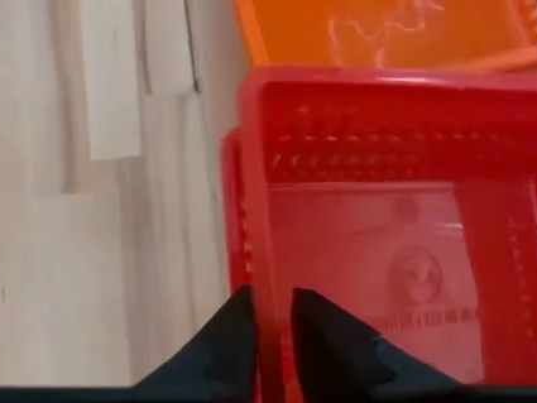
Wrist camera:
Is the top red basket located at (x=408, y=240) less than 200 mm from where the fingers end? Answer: Yes
